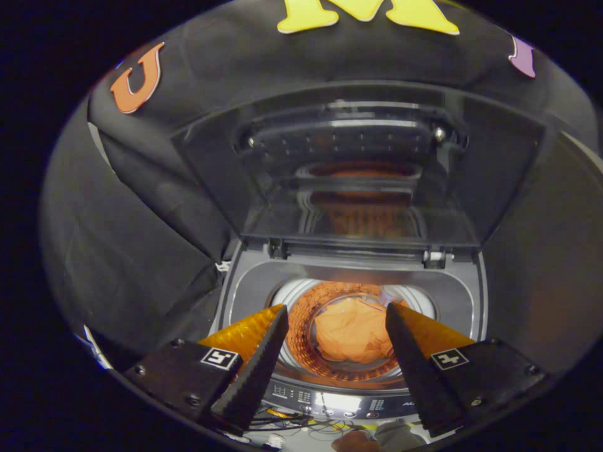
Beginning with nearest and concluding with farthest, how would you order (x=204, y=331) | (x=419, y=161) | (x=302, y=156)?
(x=419, y=161), (x=302, y=156), (x=204, y=331)

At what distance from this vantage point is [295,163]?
17.6 centimetres

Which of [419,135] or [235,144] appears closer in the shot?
[419,135]

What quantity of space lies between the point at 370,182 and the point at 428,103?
3.88 inches

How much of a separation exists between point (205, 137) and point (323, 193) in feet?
0.49

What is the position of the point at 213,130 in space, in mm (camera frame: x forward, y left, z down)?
(171, 96, -109)

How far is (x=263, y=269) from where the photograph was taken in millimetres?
283

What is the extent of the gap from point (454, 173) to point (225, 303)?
32.2 cm

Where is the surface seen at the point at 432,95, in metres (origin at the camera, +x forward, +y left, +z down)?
(0.092, -0.087, -0.113)

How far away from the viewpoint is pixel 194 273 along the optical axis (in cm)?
102.8

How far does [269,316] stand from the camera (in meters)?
0.13

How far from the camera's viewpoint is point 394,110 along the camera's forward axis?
111 millimetres

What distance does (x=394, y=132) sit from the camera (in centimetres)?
12.2

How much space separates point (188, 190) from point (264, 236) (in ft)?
2.29

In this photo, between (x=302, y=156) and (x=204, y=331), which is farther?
(x=204, y=331)

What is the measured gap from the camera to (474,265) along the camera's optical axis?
0.623 ft

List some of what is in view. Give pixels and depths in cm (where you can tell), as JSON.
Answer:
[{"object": "drum", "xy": [304, 313]}, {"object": "control panel", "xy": [335, 402]}, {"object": "washer", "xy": [247, 289], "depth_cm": 27.2}, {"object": "lid", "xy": [360, 182], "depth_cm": 17.7}, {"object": "orange garment", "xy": [352, 339]}]

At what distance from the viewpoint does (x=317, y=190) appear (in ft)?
0.66
